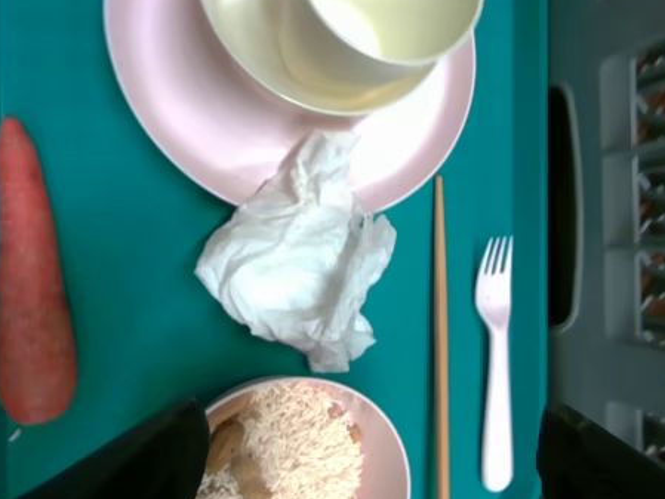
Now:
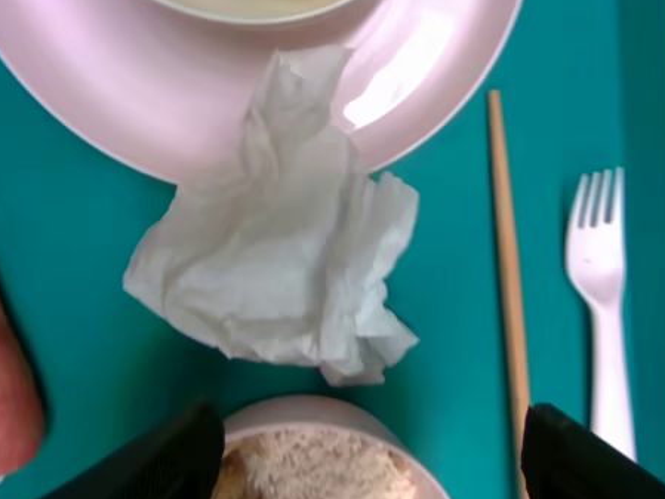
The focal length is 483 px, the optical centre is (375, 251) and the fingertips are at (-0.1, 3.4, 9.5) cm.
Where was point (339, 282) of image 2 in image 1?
[351, 282]
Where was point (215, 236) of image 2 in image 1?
[269, 241]
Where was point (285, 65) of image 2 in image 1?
[328, 138]
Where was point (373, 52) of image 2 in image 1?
[369, 140]
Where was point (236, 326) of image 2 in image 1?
[263, 311]
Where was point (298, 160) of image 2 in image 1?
[326, 199]
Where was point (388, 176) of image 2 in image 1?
[382, 218]
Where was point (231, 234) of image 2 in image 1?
[280, 241]
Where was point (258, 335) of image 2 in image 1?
[277, 319]
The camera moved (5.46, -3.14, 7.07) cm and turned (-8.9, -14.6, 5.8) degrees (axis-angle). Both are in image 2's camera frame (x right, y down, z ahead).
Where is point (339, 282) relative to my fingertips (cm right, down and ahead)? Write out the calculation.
Match in image 1: (351, 282)
Lens distortion: small
Without the rotation = (351, 282) rotated by (8.9, 14.6, -5.8) degrees = (475, 202)
Parallax in x = 475 - 339 = 136 px
Pixels from centre = 475 - 375 = 100 px
Depth = (focal length · move right - pixels from centre · move ahead) / parallax = (483 · 5.46 - 100 · 7.07) / 136 = (2637.18 - 707) / 136 = 1930.18 / 136 = 14.2 cm
Right of the camera = (x - centre x) · depth / focal length = (339 - 375) · 14.2 / 483 = -1.1 cm
Down from the camera = (y - centre y) · depth / focal length = (282 - 251) · 14.2 / 483 = 0.9 cm
Offset = (right, down, depth) - fingertips = (-1.1, 0.9, 14.2) - (-0.1, 3.4, 9.5) = (-1.0, -2.5, 4.7) cm
Between the fingers? no
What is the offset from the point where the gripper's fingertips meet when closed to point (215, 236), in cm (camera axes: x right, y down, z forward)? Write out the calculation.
Match in image 1: (269, 241)
Lens distortion: small
Without the rotation = (269, 241) rotated by (8.9, 14.6, -5.8) degrees = (389, 170)
Parallax in x = 389 - 215 = 174 px
Pixels from centre = 389 - 375 = 14 px
Depth = (focal length · move right - pixels from centre · move ahead) / parallax = (483 · 5.46 - 14 · 7.07) / 174 = (2637.18 - 98.98) / 174 = 2538.2 / 174 = 14.6 cm
Right of the camera = (x - centre x) · depth / focal length = (215 - 375) · 14.6 / 483 = -4.8 cm
Down from the camera = (y - centre y) · depth / focal length = (236 - 251) · 14.6 / 483 = -0.5 cm
Offset = (right, down, depth) - fingertips = (-4.8, -0.5, 14.6) - (-0.1, 3.4, 9.5) = (-4.7, -3.9, 5.1) cm
Between the fingers? no
